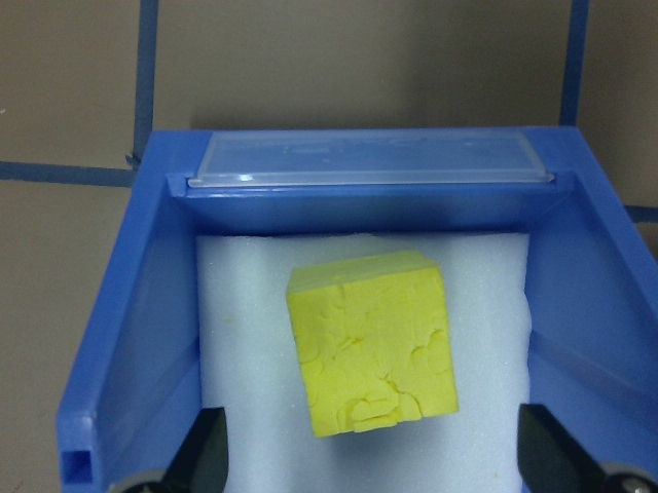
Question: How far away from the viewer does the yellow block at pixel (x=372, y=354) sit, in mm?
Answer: ~184 mm.

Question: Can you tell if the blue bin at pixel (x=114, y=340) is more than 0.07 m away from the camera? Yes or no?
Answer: Yes.

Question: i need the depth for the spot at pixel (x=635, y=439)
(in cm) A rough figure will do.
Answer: ~18 cm.

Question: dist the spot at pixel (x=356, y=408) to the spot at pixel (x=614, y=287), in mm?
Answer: ~109 mm.

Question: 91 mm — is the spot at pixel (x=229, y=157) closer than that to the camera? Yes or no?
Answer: No.

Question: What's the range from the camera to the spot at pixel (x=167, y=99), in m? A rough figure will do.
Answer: ~0.25 m.

